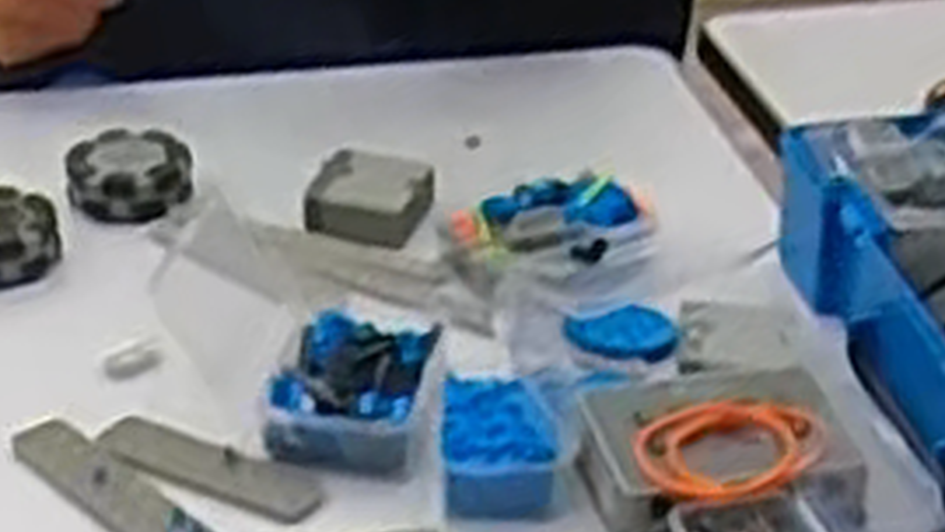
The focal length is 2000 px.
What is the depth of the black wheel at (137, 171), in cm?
100.9
